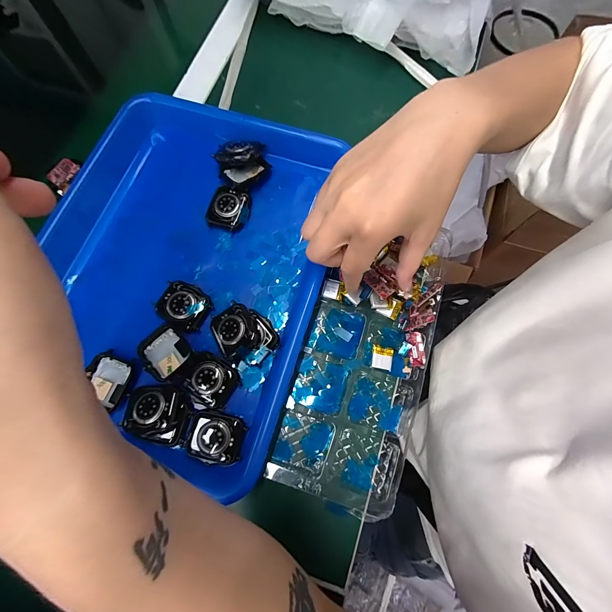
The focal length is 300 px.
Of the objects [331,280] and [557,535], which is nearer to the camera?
[557,535]

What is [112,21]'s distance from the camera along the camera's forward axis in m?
1.44

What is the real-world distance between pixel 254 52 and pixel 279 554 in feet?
1.74

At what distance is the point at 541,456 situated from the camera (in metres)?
0.18

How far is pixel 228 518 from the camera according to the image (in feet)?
0.50

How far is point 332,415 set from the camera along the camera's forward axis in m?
0.25

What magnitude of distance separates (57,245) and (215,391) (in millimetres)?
197

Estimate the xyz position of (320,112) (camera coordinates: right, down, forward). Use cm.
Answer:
(2.0, -26.3, 41.7)

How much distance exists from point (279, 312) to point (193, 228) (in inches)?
4.71

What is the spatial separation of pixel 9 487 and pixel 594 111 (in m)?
0.35

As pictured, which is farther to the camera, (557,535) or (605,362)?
(605,362)

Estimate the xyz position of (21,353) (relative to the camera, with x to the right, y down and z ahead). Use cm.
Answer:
(-6.6, 1.1, 7.0)

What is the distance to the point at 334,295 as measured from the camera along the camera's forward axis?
0.29 meters

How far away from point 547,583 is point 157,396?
25.5 cm

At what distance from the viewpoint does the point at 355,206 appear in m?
0.19

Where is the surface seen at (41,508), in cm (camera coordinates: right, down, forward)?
(-6.3, 4.9, 7.2)

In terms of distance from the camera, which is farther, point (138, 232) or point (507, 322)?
point (138, 232)

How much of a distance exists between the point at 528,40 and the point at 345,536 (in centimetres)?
126.7

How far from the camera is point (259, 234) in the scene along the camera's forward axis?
295 millimetres

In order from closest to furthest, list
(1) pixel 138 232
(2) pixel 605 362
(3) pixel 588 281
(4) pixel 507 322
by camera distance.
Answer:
(2) pixel 605 362 < (3) pixel 588 281 < (4) pixel 507 322 < (1) pixel 138 232

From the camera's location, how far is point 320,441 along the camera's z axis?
254 millimetres

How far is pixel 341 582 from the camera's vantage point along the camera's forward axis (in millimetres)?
227

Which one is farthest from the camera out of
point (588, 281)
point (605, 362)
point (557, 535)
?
point (588, 281)
